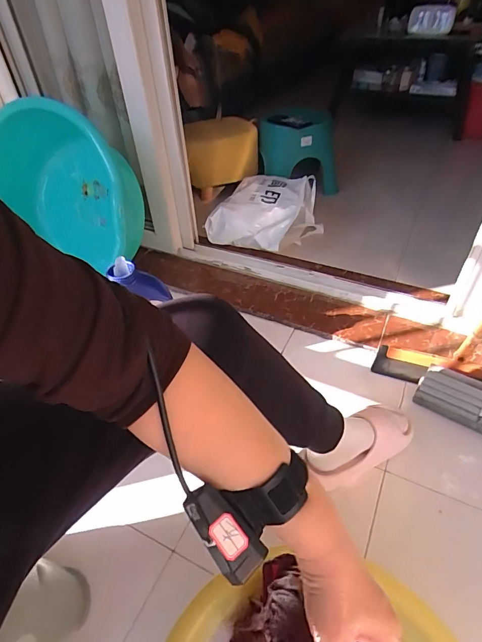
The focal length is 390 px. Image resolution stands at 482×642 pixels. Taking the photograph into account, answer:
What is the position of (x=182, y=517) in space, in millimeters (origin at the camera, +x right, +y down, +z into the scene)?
(-108, 363, 712)

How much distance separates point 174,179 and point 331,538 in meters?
1.059

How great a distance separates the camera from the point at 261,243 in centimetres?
116.7

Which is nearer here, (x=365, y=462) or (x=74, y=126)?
(x=365, y=462)

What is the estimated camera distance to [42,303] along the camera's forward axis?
21.4cm

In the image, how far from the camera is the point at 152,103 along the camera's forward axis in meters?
1.010

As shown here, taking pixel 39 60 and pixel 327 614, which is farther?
pixel 39 60

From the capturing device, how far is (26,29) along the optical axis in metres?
1.036

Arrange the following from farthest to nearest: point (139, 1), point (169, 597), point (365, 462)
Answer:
point (139, 1) → point (365, 462) → point (169, 597)

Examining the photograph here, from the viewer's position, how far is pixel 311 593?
0.962 feet

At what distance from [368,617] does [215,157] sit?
4.570 ft

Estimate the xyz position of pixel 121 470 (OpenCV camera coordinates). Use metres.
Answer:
(-0.142, 0.178, 0.458)

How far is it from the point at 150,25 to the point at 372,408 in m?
0.979

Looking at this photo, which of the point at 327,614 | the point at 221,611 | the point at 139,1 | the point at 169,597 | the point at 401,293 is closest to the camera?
the point at 327,614

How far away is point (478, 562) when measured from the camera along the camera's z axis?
64.8 cm

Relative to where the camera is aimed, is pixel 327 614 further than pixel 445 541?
No

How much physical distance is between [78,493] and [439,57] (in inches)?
82.12

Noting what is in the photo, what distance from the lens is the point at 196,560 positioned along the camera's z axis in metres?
0.664

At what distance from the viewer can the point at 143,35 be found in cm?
89.0

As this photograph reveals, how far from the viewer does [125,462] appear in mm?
456

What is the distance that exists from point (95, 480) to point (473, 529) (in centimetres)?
64.8

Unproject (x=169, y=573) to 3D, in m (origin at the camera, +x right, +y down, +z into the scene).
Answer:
(-0.121, 0.429, 0.655)

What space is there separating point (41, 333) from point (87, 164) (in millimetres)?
953
